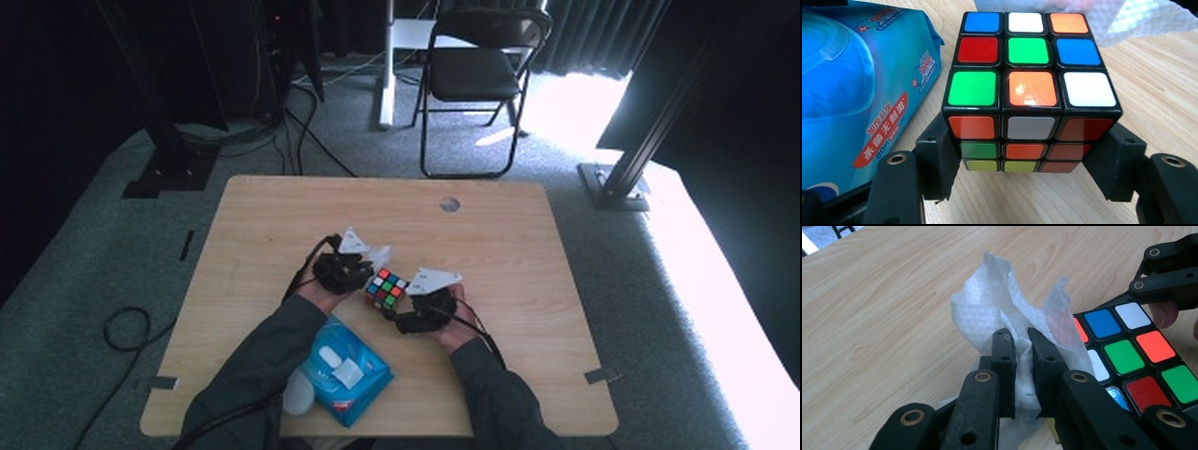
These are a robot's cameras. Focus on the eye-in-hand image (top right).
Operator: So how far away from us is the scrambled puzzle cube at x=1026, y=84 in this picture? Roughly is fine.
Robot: approximately 6cm
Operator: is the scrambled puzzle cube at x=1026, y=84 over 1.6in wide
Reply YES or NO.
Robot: YES
